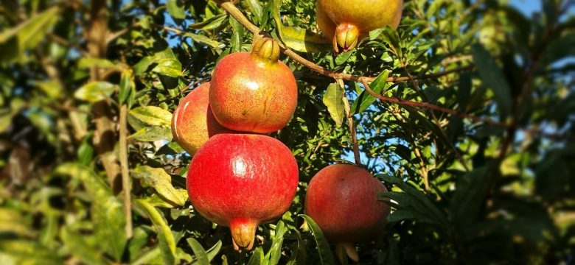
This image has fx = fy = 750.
distance from camera to the orange pomegranate at 253,90 in centimeters? Reply in plain English.
The z-distance from the camera to the orange pomegranate at 253,90 is 63.4 centimeters.
distance from camera to the surface at 20,90 in centimeters? Reply in plain English.
The z-distance from the camera to the surface at 20,90 is 42.9 centimeters.
distance from camera to the surface at 248,107 in centimeters? Reply in plain English.
The z-distance from the camera to the surface at 248,107 is 63.4 centimeters.
distance from camera to the surface at 494,224 in centimeters? Reply in plain English.
The z-distance from the camera to the surface at 494,224 is 44.1 centimeters.
distance from camera to the surface at 525,27 in centimeters? Reply in plain English.
The z-distance from the camera to the surface at 525,27 is 43.1 centimeters.
Roughly how far is the surface at 248,107 from the orange pomegranate at 253,90 in the actual scene in centimeters? Reply in plain English.
The real-world distance between the surface at 248,107 and the orange pomegranate at 253,90 is approximately 1.5 centimeters.
